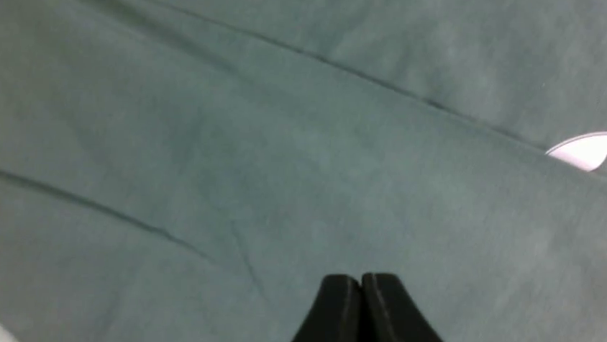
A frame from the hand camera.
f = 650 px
Operator: Point x=554, y=191 is how far from the camera?
(A) 35.2 cm (B) 24.9 cm
Robot: B
Operator: If I'm looking through this camera, how far away is point x=131, y=332?
(A) 62.1 cm (B) 27.1 cm (C) 17.9 cm (D) 41.0 cm
Robot: B
Operator: What's the length of the vector from point x=453, y=143 to point x=554, y=191?
(A) 2.4 cm (B) 4.3 cm
Robot: B
Operator: Estimate the distance between the camera and point x=215, y=315.
(A) 26.7 cm (B) 55.7 cm
Robot: A
Operator: What's the distance to point x=201, y=68 from the camera position?
(A) 27.4 cm (B) 17.1 cm
Robot: A
Operator: Depth reading at point x=587, y=253?
(A) 49.0 cm (B) 24.8 cm (C) 191.9 cm (D) 97.0 cm
Robot: B
Operator: What is the Euclidean distance between point x=201, y=68 and point x=587, y=253?
(A) 3.1 cm (B) 17.1 cm (C) 5.5 cm (D) 9.7 cm
Robot: B
